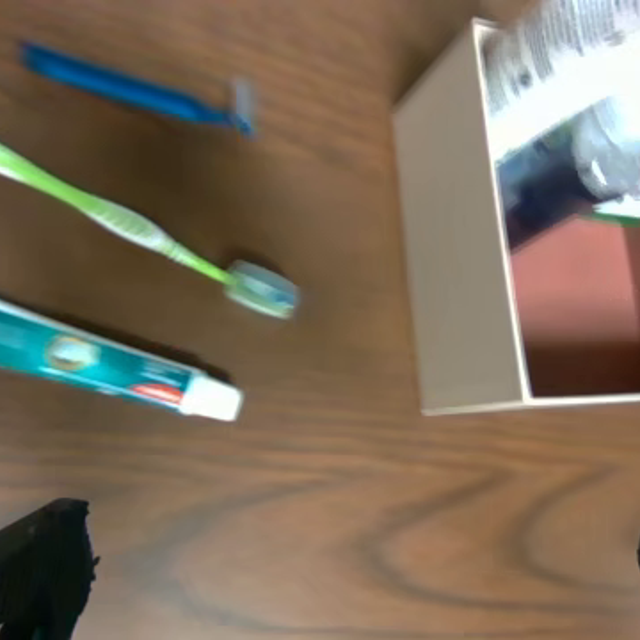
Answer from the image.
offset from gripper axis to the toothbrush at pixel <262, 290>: 46 millimetres to the left, 42 millimetres down
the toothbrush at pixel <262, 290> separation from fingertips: 208 millimetres
